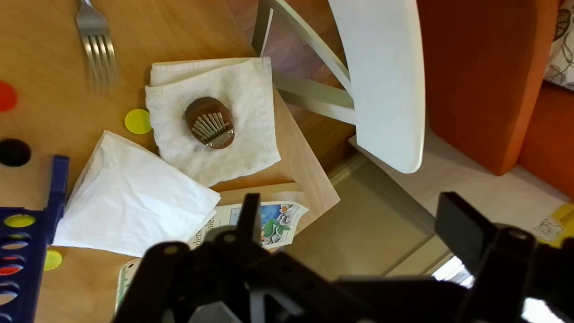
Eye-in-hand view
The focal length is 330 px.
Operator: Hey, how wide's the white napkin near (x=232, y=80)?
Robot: 15.3 cm.
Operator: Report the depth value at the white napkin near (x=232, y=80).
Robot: 40.4 cm.
